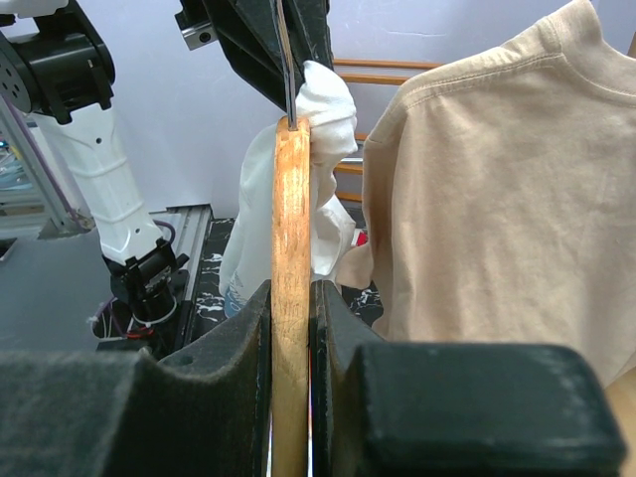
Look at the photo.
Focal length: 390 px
Input: How far does the spot at pixel <110, 255> lie from the point of view of this shot, in centimeters? Leave out the unit.
Output: 49.8
Input: Where along the depth axis is the spot at pixel <228, 327>, counting from the camera, in centimeters? Leave out the unit.
Output: 9.4
Input: the spot at pixel <610, 348> or the spot at pixel <400, 177> nearer to camera
Output: spot at pixel <400, 177>
Input: Find the distance between the spot at pixel <620, 170> and the camera. Answer in centimeters. Leave out the unit.
Output: 29.8
Input: Tell me the distance between the camera and the spot at pixel <107, 98>. Answer in centimeters. Leave out the unit.
Output: 40.3
Input: distance camera the spot at pixel <577, 85>
Answer in centimeters. Leave out the unit.
Output: 25.9
Input: Could you work out the distance between the spot at pixel <228, 327> and the spot at pixel <110, 255>, in centimeters? Leave out the unit.
Output: 47.3
